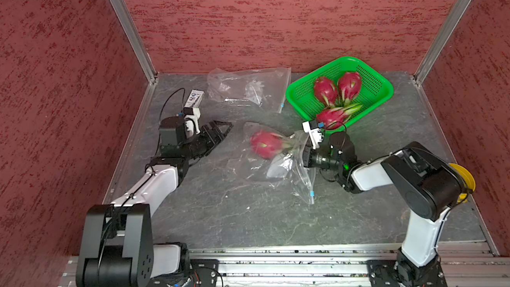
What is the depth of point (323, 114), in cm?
98.7
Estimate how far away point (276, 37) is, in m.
1.106
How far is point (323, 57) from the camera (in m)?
1.187
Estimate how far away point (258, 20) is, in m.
1.046
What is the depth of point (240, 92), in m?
1.151
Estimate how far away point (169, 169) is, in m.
0.619
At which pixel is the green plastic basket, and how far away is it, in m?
(376, 89), 1.127 m
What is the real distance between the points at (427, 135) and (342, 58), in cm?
43.7
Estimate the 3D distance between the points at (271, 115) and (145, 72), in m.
0.591
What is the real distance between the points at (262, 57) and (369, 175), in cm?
69.5
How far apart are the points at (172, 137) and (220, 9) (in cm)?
53.8
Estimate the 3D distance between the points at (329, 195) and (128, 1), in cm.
96.3
